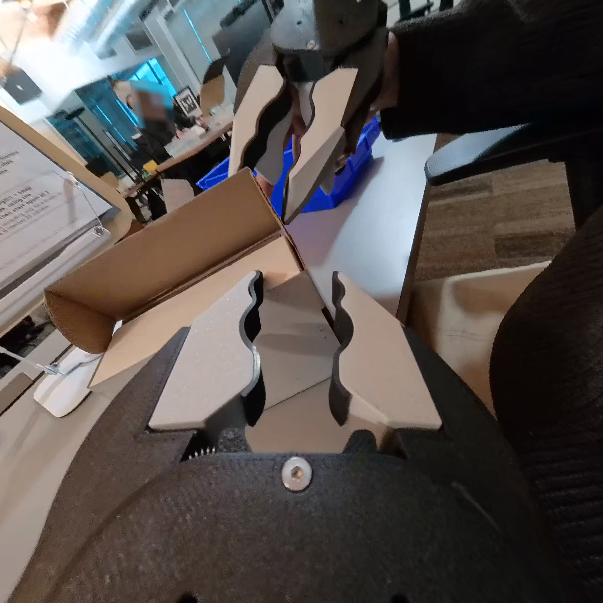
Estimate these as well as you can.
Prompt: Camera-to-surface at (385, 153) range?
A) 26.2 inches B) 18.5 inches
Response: B

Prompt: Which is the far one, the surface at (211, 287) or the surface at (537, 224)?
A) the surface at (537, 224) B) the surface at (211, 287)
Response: A

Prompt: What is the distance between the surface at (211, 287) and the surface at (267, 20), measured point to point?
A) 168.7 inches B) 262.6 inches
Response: B

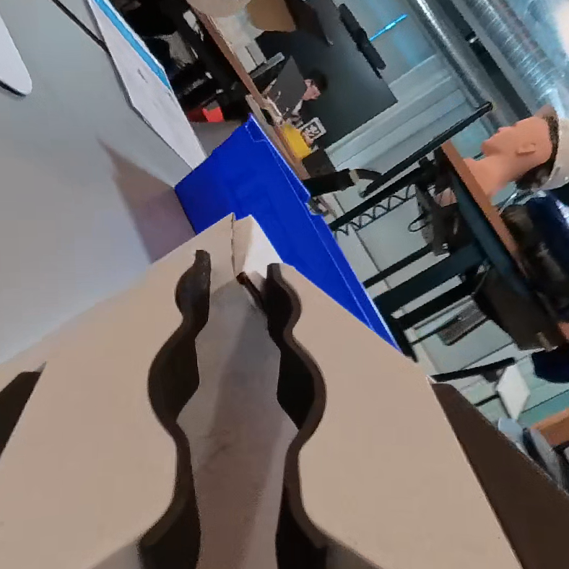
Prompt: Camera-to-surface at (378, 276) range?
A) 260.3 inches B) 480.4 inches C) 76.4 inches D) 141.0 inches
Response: D

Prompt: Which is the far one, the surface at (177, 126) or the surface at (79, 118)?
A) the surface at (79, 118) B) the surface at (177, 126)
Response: B

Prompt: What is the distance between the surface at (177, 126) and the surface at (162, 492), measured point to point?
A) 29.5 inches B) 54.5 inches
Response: A

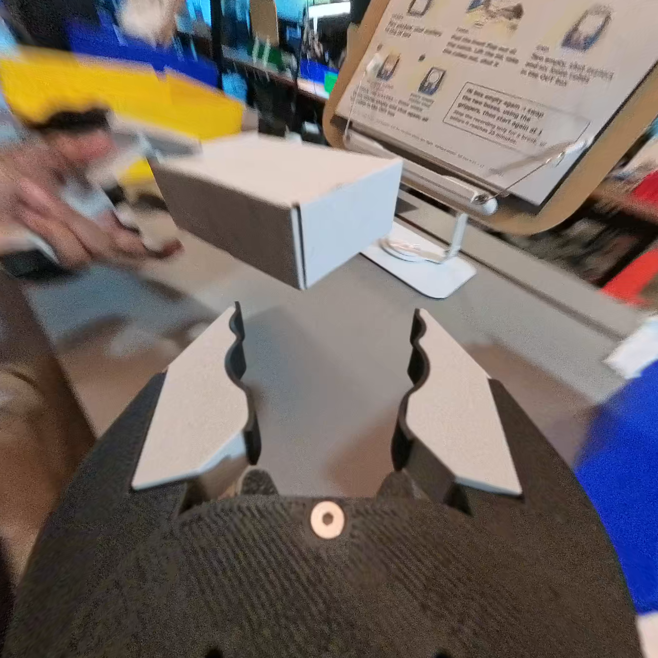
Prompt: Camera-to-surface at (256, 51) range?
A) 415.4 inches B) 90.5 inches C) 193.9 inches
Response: B

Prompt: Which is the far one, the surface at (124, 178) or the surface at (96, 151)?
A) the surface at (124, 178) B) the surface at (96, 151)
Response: A

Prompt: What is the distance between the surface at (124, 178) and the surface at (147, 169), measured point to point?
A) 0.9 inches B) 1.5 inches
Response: B

